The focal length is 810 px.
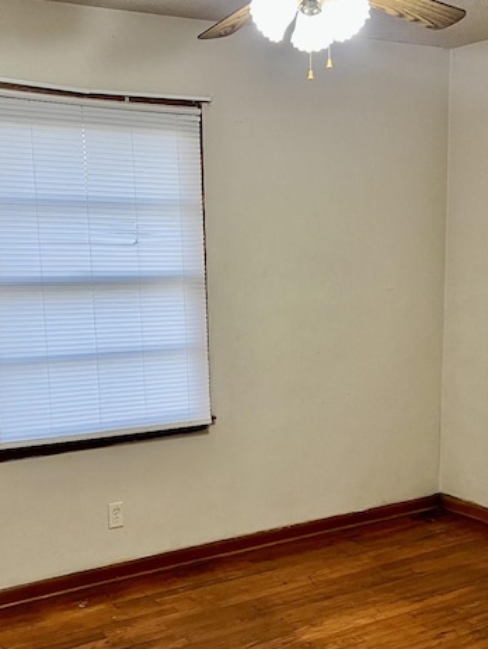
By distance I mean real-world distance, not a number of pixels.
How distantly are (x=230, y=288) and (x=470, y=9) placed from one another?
163cm

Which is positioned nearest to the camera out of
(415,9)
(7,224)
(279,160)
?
(415,9)

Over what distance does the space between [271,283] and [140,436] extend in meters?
1.00

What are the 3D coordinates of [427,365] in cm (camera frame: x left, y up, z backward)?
(-105, -24, -462)

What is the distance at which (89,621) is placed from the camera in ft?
10.8

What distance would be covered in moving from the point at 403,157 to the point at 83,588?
2757 millimetres

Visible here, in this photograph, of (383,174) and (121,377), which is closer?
(121,377)

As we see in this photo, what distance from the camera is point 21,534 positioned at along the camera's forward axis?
3.48 meters

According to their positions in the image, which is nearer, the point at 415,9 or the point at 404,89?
the point at 415,9

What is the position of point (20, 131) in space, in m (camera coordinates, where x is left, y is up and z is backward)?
(0.91, 0.78, -3.40)

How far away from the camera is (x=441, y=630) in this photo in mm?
3143

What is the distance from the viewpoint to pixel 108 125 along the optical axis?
11.8 feet

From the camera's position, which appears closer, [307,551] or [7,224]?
[7,224]

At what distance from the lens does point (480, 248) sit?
443cm

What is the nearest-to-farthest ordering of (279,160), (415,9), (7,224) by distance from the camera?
(415,9) < (7,224) < (279,160)

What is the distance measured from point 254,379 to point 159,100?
1.36 m

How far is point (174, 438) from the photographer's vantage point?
12.5 ft

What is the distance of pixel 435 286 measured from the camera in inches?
182

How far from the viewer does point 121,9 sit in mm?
3614

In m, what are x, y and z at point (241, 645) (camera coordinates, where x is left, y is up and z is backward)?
(0.01, -1.25, -3.05)

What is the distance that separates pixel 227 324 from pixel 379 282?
3.15 feet

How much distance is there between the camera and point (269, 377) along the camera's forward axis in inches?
160

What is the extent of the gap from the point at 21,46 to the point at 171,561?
2.36 meters
